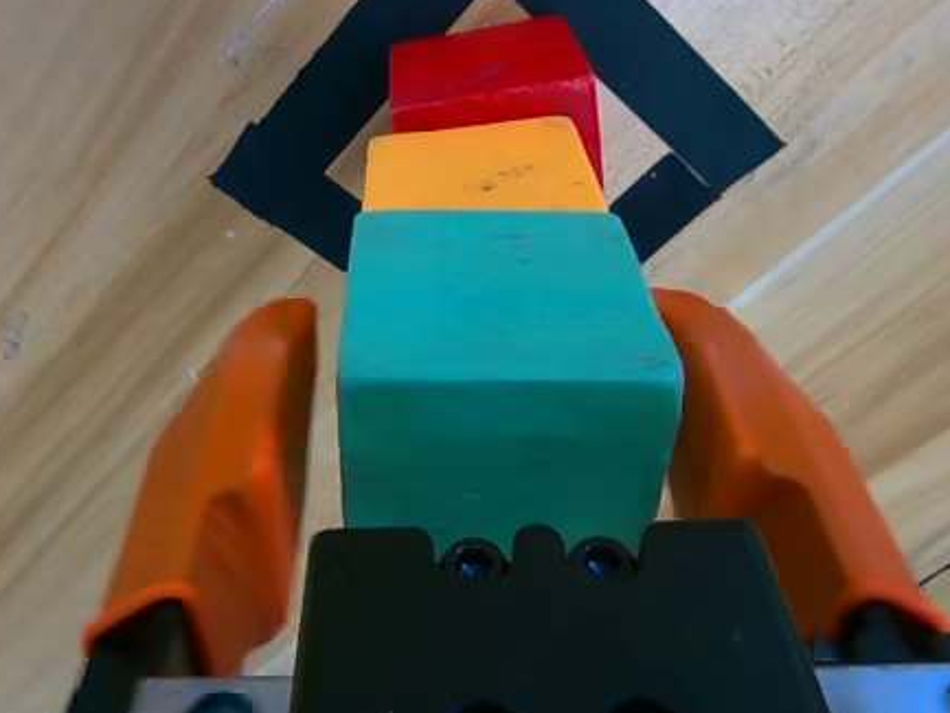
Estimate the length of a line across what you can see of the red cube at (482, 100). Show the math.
Physical span ≈ 3.9 cm
Edge pixels: (391, 100), (595, 100)
Span in pixels = 595 - 391 = 204 px
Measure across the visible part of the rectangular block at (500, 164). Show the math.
Physical span ≈ 3.8 cm
Edge pixels: (369, 164), (589, 164)
Span in pixels = 589 - 369 = 220 px
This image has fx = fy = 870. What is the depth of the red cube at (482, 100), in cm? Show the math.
Depth = focal length · physical span / span in pixels = 870 · 3.9 / 204 = 16.6 cm
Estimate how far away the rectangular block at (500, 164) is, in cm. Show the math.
Depth = focal length · physical span / span in pixels = 870 · 3.8 / 220 = 15.0 cm
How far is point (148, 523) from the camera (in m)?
0.09
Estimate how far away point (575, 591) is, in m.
0.07
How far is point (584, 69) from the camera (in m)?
0.17
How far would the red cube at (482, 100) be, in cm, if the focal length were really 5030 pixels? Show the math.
Depth = focal length · physical span / span in pixels = 5030 · 3.9 / 204 = 96.2 cm
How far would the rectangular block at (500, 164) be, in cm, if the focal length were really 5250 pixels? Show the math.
Depth = focal length · physical span / span in pixels = 5250 · 3.8 / 220 = 90.7 cm
